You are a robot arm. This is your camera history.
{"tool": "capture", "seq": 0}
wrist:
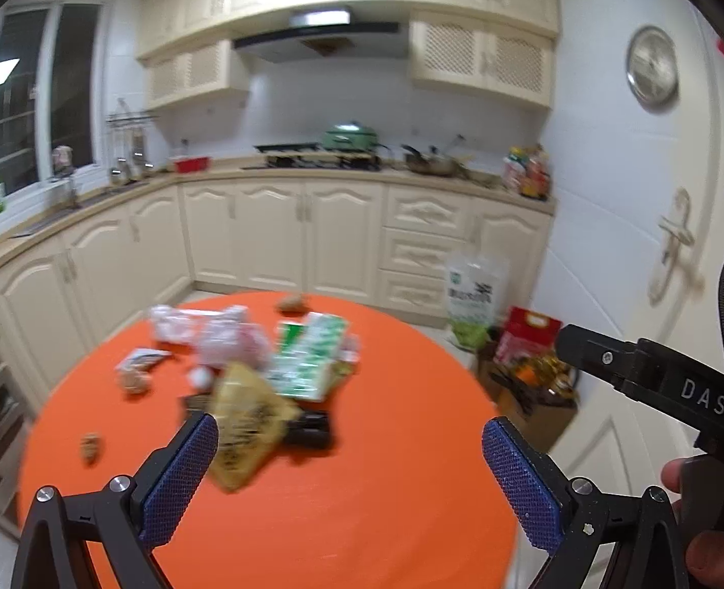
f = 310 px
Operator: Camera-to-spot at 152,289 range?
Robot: ~1.54 meters.
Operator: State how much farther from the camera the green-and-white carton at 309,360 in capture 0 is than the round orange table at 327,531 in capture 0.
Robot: ~0.17 meters.
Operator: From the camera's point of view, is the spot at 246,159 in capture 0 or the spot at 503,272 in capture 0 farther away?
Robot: The spot at 246,159 in capture 0.
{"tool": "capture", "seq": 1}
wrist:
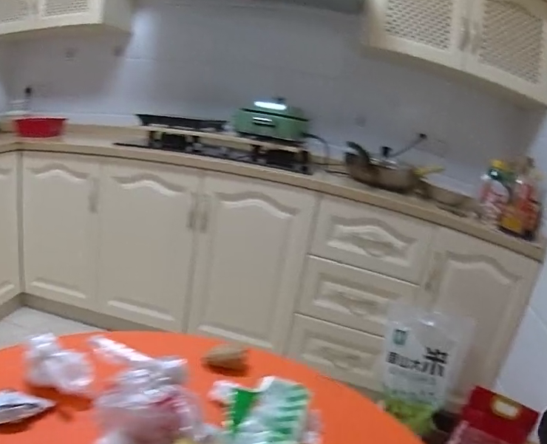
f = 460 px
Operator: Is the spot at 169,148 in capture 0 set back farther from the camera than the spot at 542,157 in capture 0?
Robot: Yes.
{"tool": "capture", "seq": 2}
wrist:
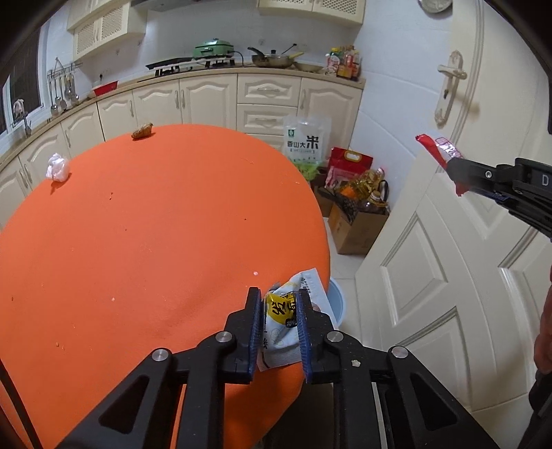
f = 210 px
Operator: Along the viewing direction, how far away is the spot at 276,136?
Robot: ~1.46 meters.
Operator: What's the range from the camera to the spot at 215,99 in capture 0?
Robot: ~1.89 meters.
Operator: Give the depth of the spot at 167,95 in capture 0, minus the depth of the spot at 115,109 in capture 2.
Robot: 0.55 meters.
